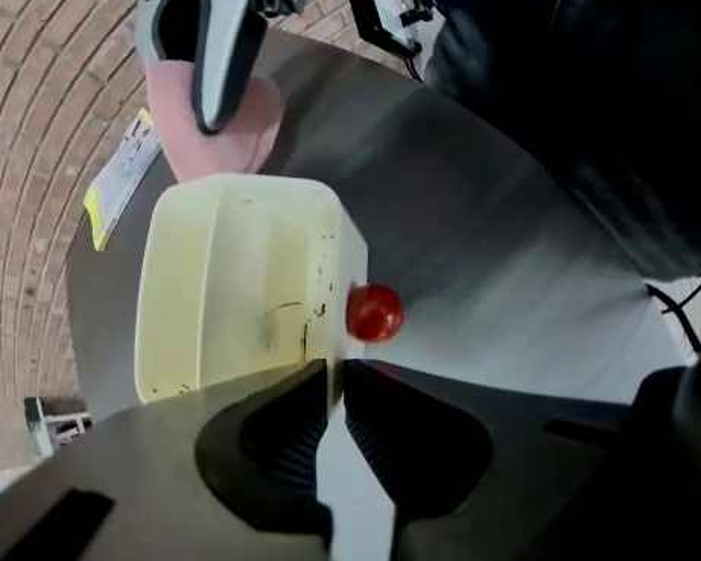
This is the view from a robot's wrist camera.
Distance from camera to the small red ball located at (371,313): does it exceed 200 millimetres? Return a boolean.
False
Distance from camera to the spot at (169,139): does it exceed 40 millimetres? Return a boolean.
True
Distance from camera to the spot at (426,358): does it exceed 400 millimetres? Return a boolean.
False
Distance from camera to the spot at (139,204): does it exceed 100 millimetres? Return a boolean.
True
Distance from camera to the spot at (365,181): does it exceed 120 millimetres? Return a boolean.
True
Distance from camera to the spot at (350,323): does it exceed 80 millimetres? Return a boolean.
True
